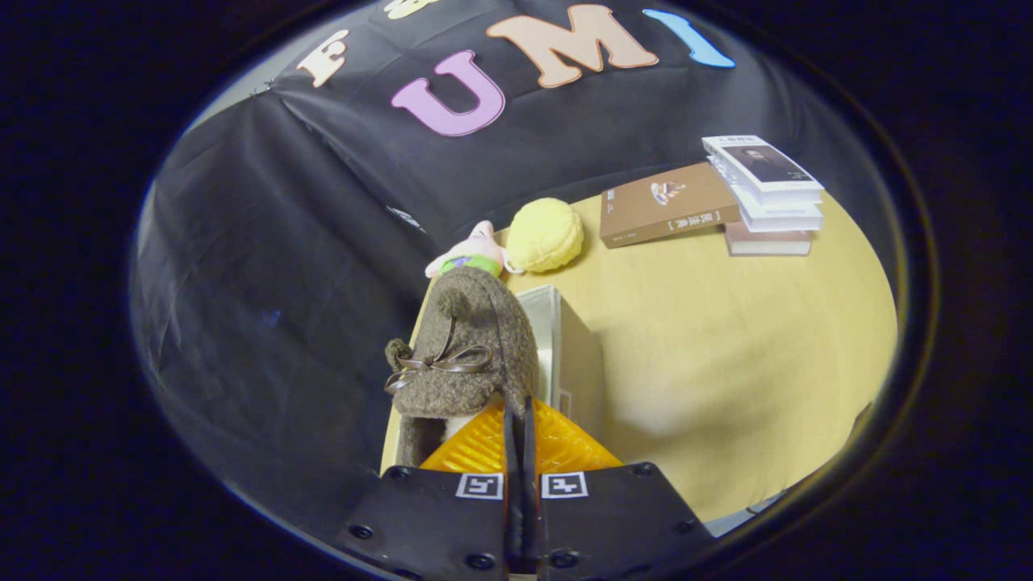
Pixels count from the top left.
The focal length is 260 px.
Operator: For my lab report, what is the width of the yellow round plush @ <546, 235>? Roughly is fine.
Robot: 15 cm
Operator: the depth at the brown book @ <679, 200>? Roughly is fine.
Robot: 39 cm
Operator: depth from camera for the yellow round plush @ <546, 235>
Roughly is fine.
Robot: 48 cm
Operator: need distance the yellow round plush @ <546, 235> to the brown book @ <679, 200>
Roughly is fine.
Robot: 27 cm
